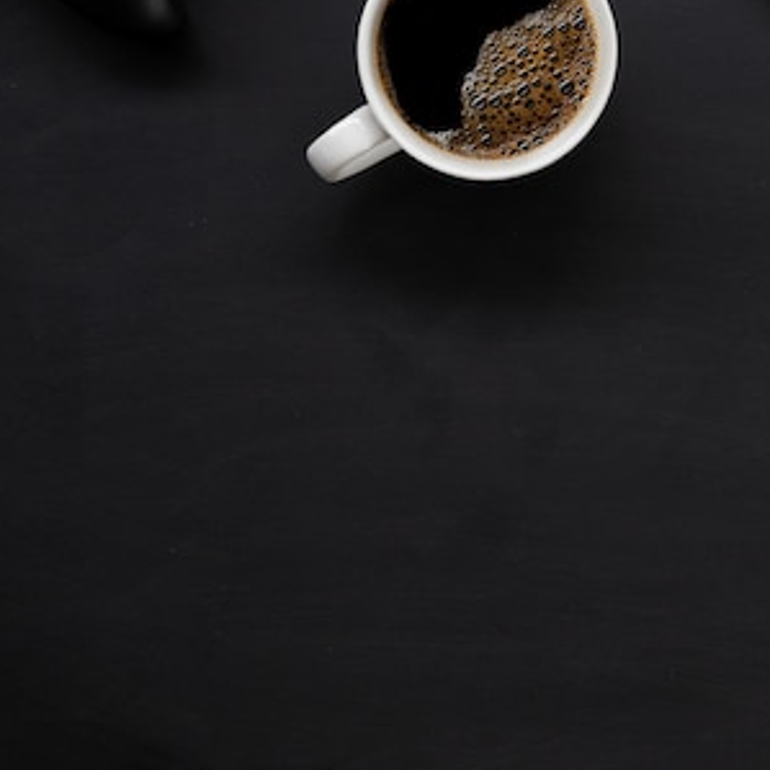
How much is the distance from the black coffee at (488,50) to the white coffee mug at (421,145)?
Answer:
roughly 4.7 cm
distance camera the black coffee
Answer:
roughly 76.4 cm
Is the gap between the camera and the white coffee mug smaller than 32 cm? Write 1 for yes and 0 for no.
Answer:
0
What is the distance between the camera and the surface at (753,101)?
Answer:
roughly 79.6 cm
Need depth of the surface at (166,426) from the camera.
Answer:
roughly 78.3 cm
Say how far the surface at (166,426) is from the surface at (753,101).
Answer:
roughly 23.7 cm
What's the z-distance of the surface at (554,245) from the camera?
Answer:
roughly 79.0 cm
At what distance from the camera does the surface at (717,315) appear?
Answer:
roughly 79.3 cm
